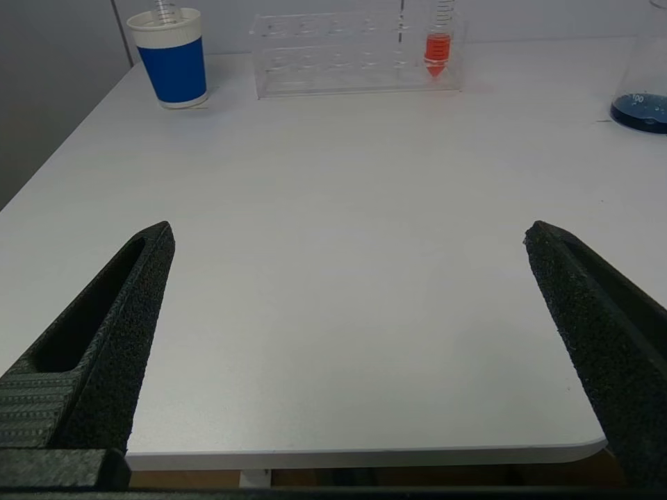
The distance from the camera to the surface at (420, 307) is 28.1 centimeters.
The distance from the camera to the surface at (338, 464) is 21.9 centimeters.
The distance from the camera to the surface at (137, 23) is 48.9 centimeters.
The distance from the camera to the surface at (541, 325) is 26.8 centimeters.
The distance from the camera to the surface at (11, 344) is 26.9 centimeters.
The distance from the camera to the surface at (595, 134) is 43.9 centimeters.
